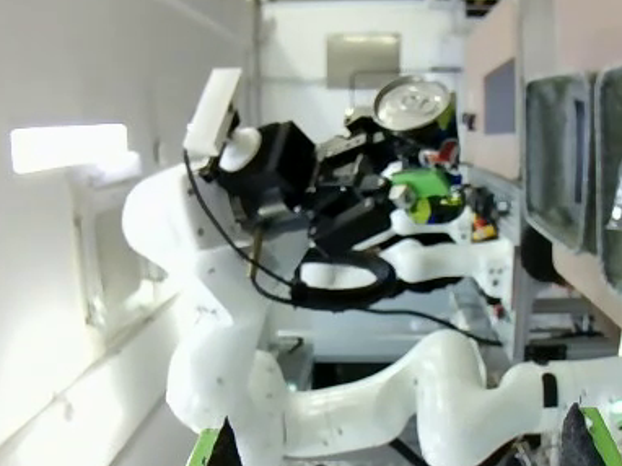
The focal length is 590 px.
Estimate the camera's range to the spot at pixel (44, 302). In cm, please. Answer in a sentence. The range from the camera to the spot at pixel (44, 302) is 242.5 centimeters.
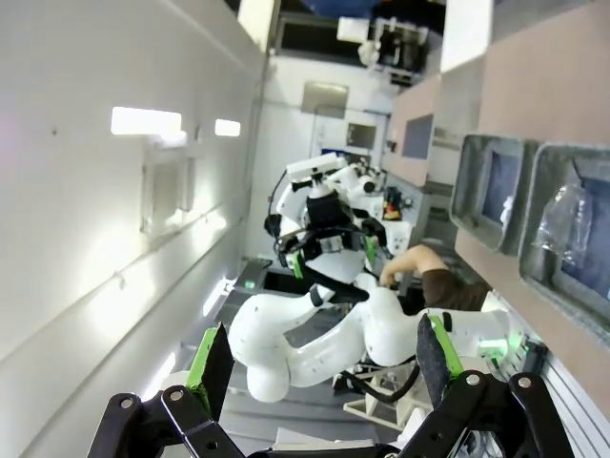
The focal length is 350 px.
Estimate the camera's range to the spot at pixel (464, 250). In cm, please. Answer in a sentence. The range from the camera to the spot at pixel (464, 250) is 87.8 centimeters.
